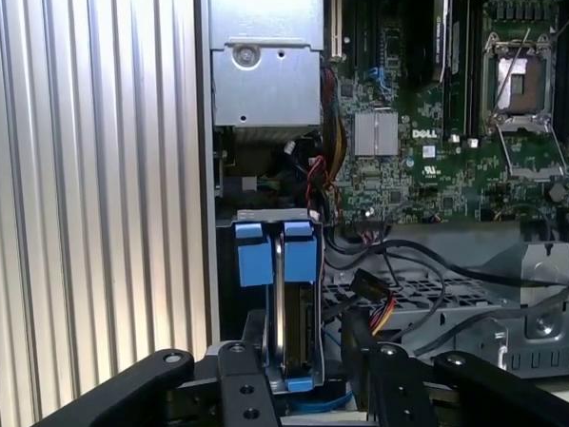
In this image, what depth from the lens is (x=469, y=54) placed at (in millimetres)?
368

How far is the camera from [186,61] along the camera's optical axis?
0.368 metres

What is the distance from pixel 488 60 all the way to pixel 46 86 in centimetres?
43.6

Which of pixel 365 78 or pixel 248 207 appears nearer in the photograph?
pixel 248 207

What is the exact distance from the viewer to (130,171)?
0.372m

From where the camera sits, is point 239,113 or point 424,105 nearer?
point 239,113

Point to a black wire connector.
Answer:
(367, 288)

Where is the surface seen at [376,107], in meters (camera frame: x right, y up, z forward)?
(0.090, 0.104, 0.372)

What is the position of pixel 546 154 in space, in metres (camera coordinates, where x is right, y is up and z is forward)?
(0.280, 0.063, 0.403)

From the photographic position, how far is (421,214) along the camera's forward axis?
1.289 feet

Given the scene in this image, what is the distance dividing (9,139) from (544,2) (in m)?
0.548

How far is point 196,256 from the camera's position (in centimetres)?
39.1

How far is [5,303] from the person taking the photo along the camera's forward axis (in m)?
0.370

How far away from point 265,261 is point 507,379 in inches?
6.17

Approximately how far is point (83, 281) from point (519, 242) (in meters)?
0.472

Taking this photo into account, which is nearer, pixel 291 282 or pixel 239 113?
pixel 239 113

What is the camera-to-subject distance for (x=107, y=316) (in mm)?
386

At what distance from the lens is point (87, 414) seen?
8.1 cm
